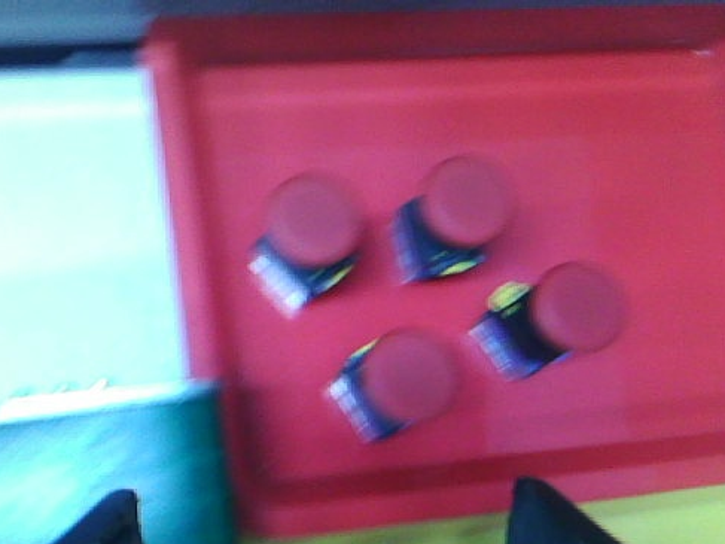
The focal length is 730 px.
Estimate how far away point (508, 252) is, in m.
0.382
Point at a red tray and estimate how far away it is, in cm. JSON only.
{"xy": [643, 127], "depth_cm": 40.9}
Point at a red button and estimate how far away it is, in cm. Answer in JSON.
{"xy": [316, 219], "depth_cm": 28.8}
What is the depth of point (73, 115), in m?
0.361
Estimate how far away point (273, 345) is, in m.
0.355
